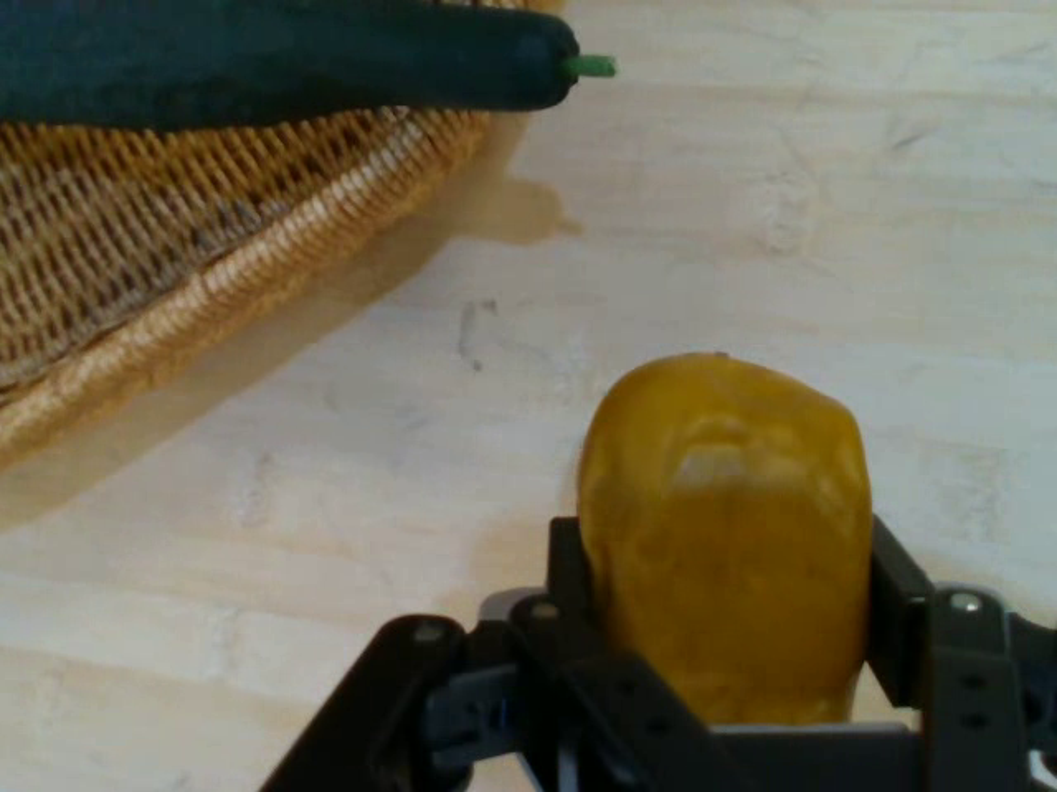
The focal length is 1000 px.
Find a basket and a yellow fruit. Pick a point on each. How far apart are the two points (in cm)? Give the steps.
Basket: pixel (147, 314), depth ~ 23.7 cm
Yellow fruit: pixel (725, 538), depth ~ 15.1 cm
Difference in the image plane ~ 12.6 cm
Depth difference = 23.7 - 15.1 = 8.6 cm
Distance = sqrt(difference in the image plane**2 + depth difference**2) = sqrt(12.6**2 + 8.6**2) = 15.3 cm
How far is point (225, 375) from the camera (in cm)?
31.1
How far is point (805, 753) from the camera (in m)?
0.107
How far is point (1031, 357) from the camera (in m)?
0.260
